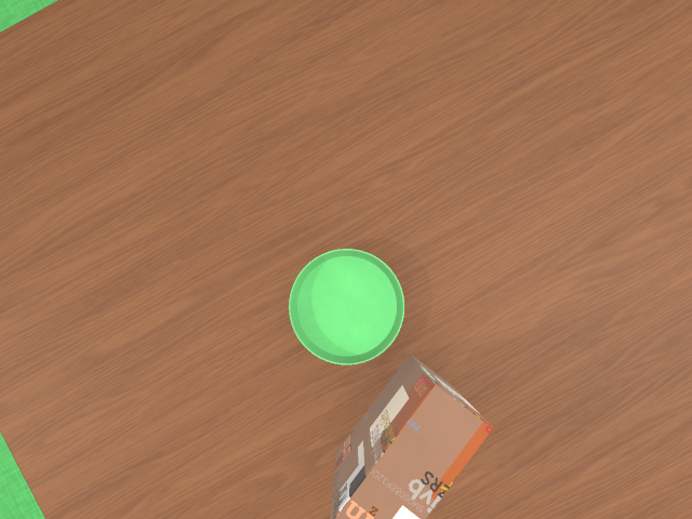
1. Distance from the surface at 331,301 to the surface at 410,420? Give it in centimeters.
15.3
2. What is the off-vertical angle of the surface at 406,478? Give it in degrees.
90
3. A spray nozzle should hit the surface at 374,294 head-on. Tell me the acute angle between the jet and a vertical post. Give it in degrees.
0
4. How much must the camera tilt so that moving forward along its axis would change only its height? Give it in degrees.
3
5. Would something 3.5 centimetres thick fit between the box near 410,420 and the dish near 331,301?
nope
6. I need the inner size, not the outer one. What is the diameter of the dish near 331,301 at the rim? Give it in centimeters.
8.9
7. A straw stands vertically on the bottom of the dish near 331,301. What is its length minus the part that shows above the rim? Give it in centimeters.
1.3
